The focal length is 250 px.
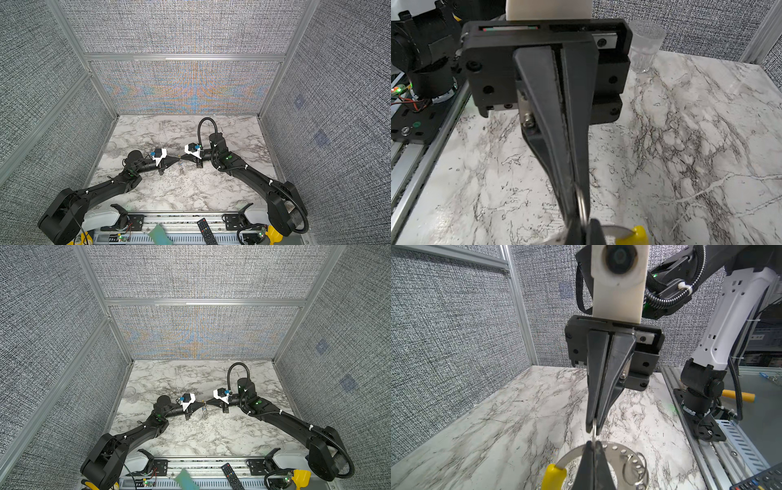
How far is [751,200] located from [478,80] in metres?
0.435

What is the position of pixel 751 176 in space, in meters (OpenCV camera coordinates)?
(0.278, 0.083, 0.436)

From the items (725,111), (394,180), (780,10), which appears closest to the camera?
(394,180)

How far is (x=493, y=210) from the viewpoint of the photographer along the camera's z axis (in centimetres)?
33.7

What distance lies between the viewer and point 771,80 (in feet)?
2.245

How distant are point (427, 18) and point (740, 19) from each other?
2.453ft

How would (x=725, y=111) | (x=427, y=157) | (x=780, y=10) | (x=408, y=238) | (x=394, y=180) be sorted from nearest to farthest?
(x=408, y=238)
(x=394, y=180)
(x=427, y=157)
(x=725, y=111)
(x=780, y=10)

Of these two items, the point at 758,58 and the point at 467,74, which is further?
the point at 758,58

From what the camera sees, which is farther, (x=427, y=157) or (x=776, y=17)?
(x=776, y=17)

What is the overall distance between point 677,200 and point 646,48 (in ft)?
0.984

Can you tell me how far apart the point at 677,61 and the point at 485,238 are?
558mm

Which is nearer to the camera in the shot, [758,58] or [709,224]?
[709,224]

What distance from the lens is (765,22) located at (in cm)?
67.4

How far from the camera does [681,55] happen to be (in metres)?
0.663

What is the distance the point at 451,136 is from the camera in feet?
1.298

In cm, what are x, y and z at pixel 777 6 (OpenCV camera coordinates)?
(51.3, -29.2, 64.0)

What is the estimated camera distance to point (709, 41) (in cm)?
72.4

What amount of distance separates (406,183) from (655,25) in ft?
1.796

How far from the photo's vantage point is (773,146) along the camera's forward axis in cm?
49.2

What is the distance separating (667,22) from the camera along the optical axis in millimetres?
686

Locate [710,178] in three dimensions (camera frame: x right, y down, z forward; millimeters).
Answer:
(202, 82, 423)

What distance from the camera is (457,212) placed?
1.080 ft

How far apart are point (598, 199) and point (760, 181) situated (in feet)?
0.929
